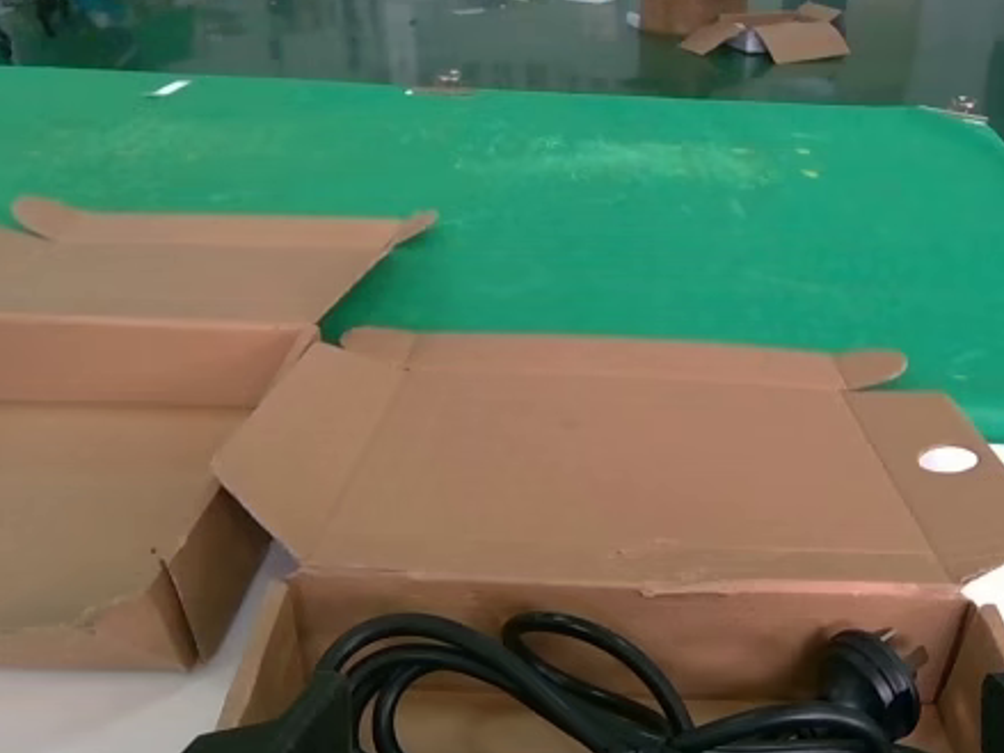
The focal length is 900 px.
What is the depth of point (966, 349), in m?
0.518
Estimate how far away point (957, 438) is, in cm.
40.5
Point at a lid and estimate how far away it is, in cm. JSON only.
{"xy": [666, 465], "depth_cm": 38.8}
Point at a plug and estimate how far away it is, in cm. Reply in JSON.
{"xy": [870, 678], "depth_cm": 27.4}
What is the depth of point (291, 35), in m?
3.830
